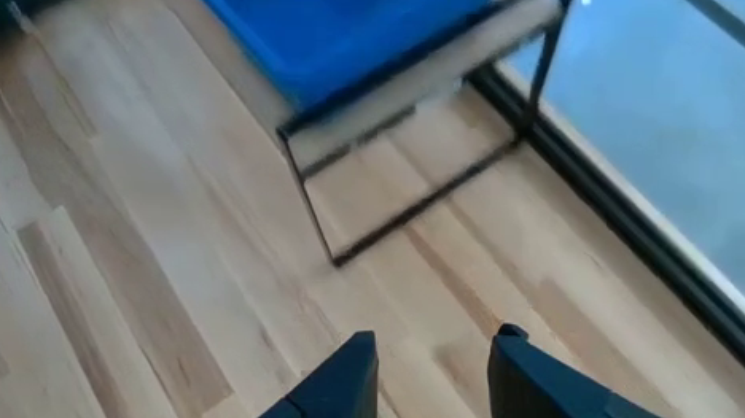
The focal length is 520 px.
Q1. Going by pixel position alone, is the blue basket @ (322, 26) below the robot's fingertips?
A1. No

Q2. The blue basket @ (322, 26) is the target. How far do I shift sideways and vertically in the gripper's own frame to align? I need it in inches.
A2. Left by 2.1 in, up by 3.2 in

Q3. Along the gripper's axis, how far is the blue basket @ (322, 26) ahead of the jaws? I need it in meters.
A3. 0.259 m

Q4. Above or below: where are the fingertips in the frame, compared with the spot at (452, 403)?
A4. Above

